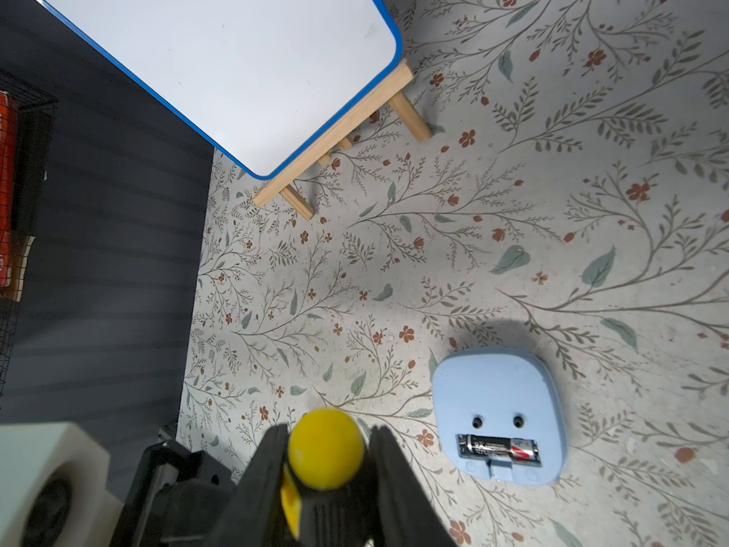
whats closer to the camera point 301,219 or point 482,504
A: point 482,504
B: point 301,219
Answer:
A: point 482,504
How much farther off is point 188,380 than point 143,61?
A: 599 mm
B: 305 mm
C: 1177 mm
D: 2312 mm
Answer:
B: 305 mm
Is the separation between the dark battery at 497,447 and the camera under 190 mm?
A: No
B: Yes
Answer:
A: No
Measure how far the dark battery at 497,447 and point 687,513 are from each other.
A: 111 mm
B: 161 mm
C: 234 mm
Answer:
A: 111 mm
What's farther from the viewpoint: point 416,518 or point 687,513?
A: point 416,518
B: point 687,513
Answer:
B: point 687,513
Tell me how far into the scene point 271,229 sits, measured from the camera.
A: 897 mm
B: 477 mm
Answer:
B: 477 mm
